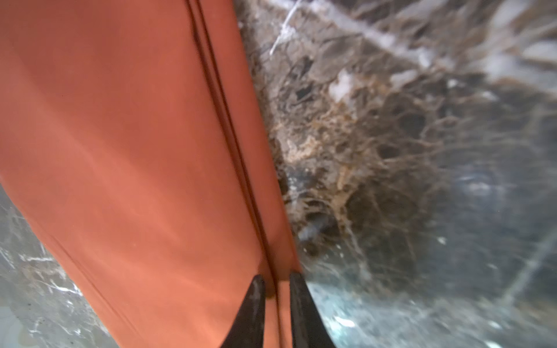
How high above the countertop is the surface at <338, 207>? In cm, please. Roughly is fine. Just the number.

0

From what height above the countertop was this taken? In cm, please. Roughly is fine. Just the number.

8

